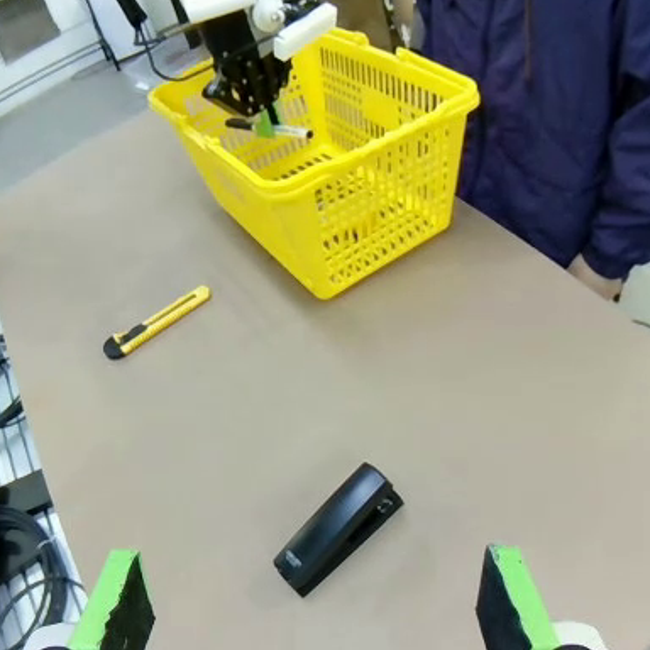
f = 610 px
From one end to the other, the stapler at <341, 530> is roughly 4 inches.
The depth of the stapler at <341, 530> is 18 inches.
